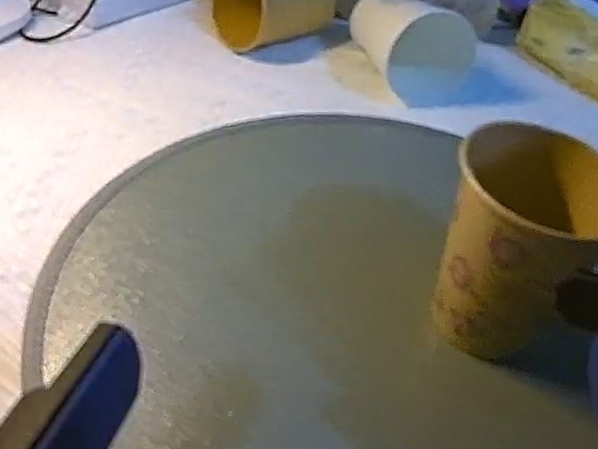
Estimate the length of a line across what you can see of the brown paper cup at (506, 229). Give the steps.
True size ≈ 9.9 cm
Edges: (432, 312), (584, 144)
Size in pixels = sqrt((584 - 432)^2 + (312 - 144)^2) = 227 px
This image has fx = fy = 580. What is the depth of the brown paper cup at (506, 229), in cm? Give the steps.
Depth = focal length * true size / size in pixels = 580 * 9.9 / 227 = 25.3 cm
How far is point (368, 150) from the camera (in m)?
0.347
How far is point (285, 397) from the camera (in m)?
0.210
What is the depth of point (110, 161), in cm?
29.8
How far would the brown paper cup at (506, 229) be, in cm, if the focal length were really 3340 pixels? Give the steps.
Depth = focal length * true size / size in pixels = 3340 * 9.9 / 227 = 145.7 cm
